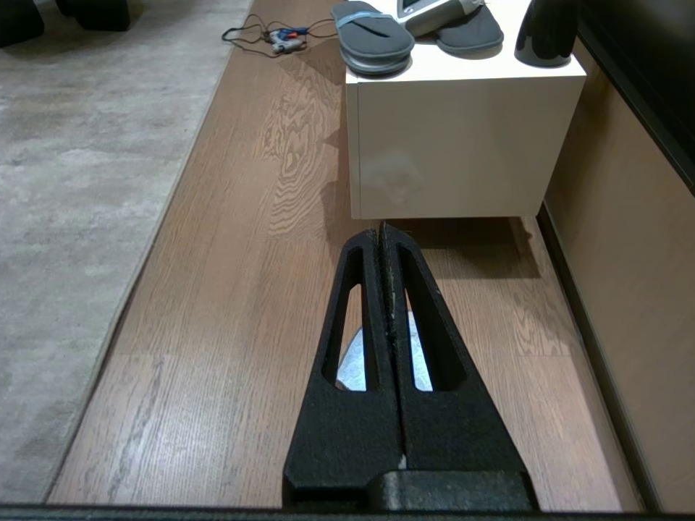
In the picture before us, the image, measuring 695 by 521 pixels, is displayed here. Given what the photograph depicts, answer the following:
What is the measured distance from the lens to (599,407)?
779 millimetres

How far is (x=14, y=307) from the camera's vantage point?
37.59 inches

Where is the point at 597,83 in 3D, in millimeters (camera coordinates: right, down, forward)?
(425, -303, 795)

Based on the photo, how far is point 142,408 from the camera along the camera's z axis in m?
0.804

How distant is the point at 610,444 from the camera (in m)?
0.734

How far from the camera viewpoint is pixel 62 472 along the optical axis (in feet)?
2.419

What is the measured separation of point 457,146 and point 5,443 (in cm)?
91.8

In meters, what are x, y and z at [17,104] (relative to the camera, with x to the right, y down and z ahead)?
(-1.103, -0.520, 1.517)

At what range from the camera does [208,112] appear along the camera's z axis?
145.7 centimetres

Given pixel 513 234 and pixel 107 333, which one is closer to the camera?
pixel 107 333

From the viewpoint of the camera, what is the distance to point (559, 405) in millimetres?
783

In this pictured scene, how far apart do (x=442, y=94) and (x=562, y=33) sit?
0.682ft

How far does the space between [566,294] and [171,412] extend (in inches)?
30.90

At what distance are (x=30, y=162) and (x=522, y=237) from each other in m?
1.334

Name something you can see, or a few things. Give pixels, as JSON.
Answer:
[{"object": "cloth", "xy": [350, 362]}]

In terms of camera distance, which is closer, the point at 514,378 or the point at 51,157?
the point at 514,378

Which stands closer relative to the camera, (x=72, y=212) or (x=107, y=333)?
(x=107, y=333)

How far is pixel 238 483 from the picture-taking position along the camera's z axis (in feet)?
2.358
